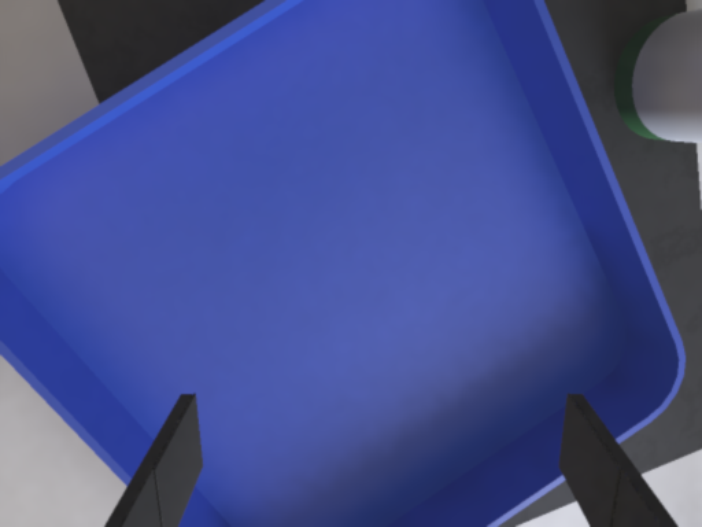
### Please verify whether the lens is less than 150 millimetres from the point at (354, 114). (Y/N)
N.

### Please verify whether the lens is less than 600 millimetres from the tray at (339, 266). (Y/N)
Y.

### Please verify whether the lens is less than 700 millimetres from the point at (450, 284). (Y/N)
Y.

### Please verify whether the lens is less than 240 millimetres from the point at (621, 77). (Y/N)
N.

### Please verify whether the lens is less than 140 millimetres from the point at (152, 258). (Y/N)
N.

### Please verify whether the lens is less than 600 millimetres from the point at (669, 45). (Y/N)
Y.

